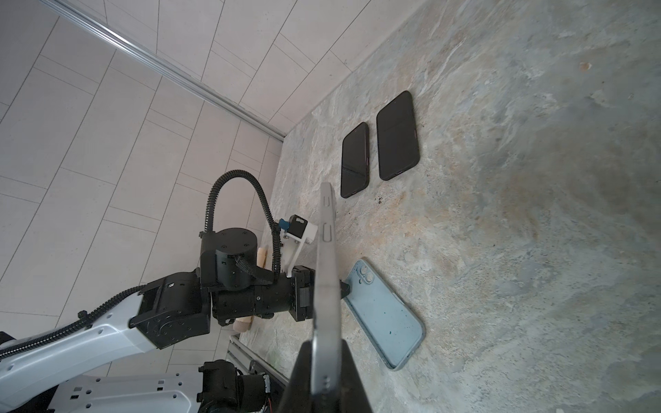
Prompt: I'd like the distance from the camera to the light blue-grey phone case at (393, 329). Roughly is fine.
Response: 0.32 meters

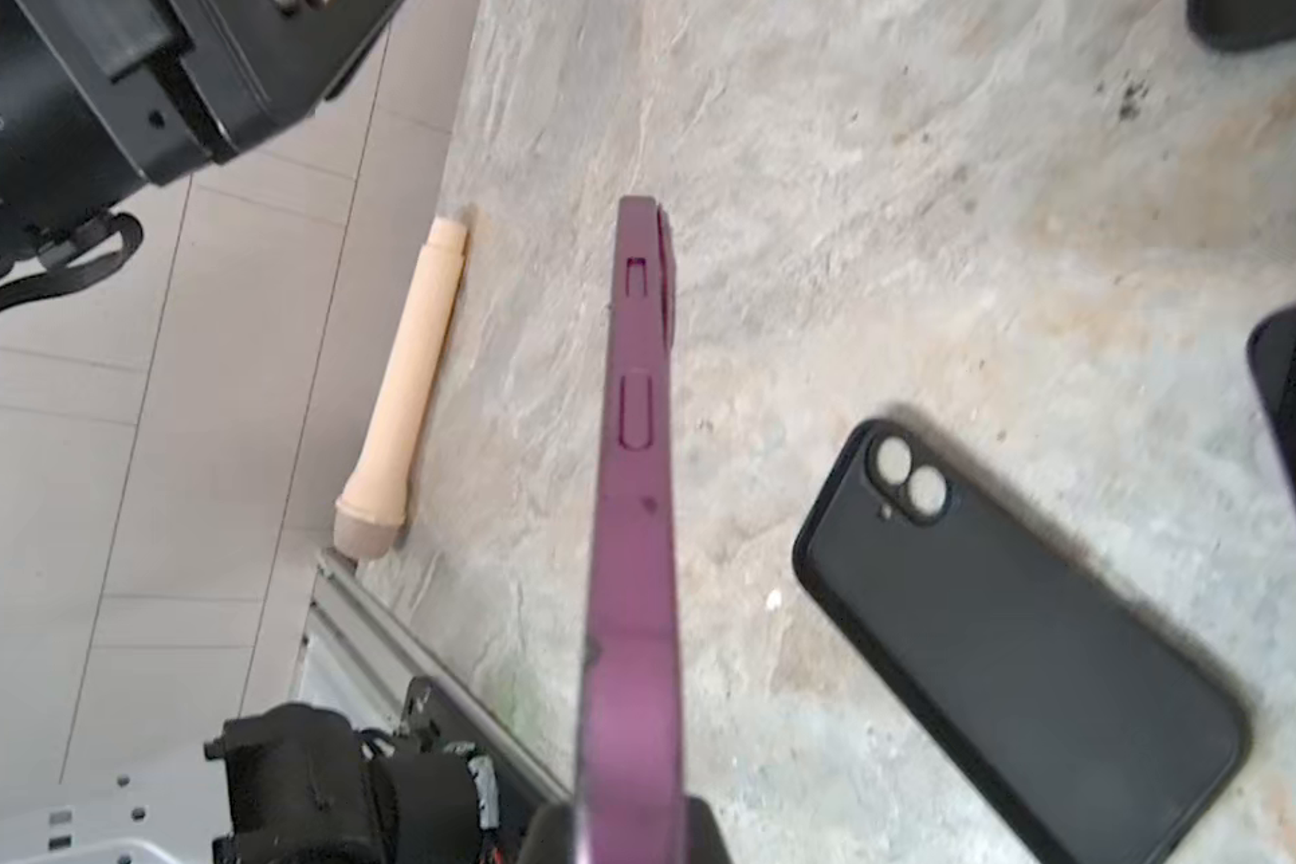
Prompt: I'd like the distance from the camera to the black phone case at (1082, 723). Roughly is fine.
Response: 0.27 meters

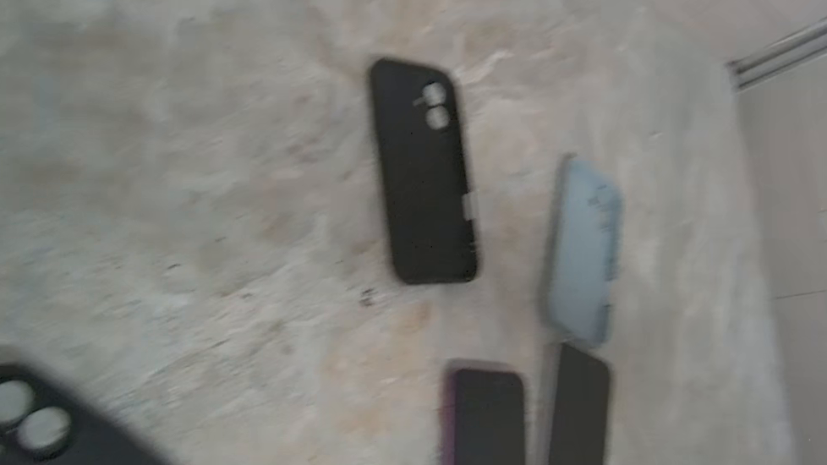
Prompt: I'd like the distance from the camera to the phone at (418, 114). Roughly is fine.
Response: 0.41 meters

